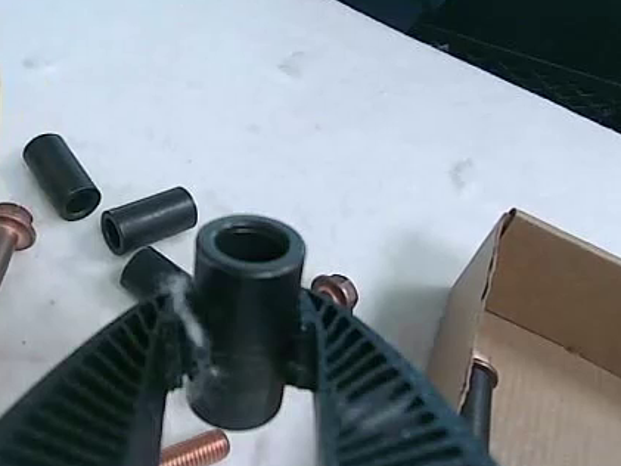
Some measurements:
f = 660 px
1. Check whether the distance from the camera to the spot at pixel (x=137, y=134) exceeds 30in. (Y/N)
N
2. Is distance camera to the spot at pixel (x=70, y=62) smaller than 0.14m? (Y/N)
N
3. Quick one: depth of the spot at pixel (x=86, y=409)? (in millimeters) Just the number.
96
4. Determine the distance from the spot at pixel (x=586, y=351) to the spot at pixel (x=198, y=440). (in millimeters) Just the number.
168
